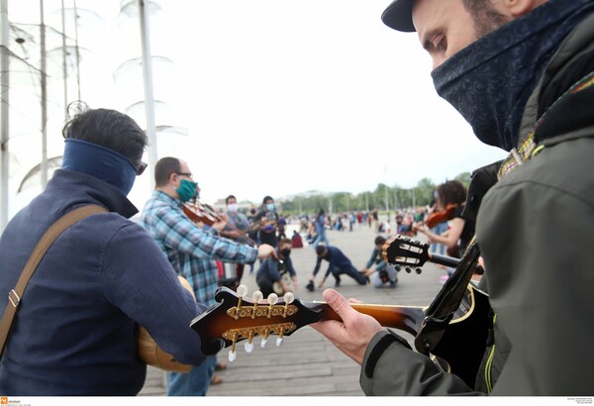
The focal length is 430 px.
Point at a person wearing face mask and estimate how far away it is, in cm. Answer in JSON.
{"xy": [190, 253], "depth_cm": 273.5}
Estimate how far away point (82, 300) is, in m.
1.450
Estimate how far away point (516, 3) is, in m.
1.039
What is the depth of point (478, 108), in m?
1.139
